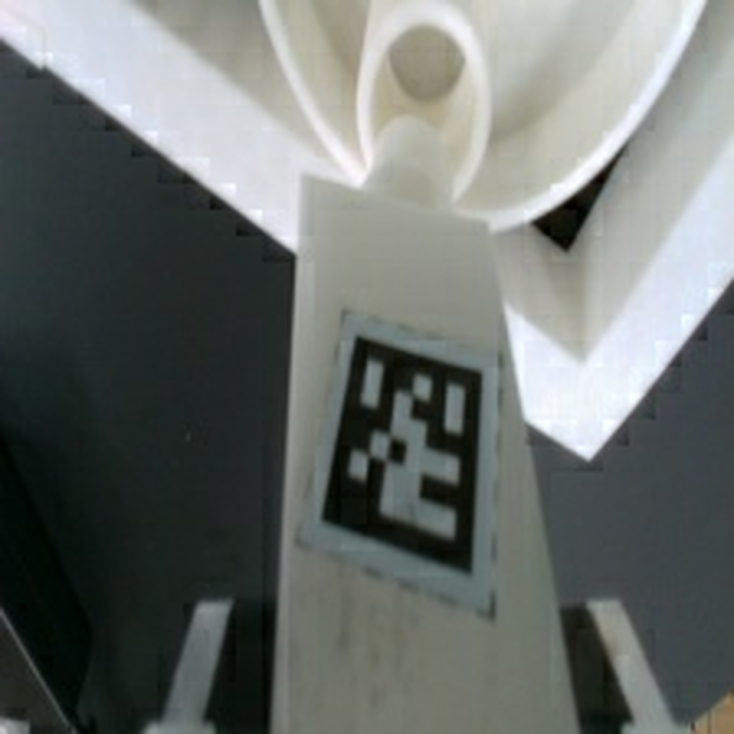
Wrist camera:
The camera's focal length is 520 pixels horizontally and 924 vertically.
[request] Depth ordering question: the surface at (x=80, y=50) in front of the surface at (x=260, y=414) relative to the camera? Return JSON.
[reply] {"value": true}
[request] what is distance of the surface at (x=40, y=332) to the camera
Report lengths in centimetres. No need to be exact. Return JSON.
[reply] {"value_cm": 21}
[request] Need the closer of the surface at (x=663, y=103) and the surface at (x=162, y=306) to the camera. Return JSON.
[reply] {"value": "surface at (x=663, y=103)"}
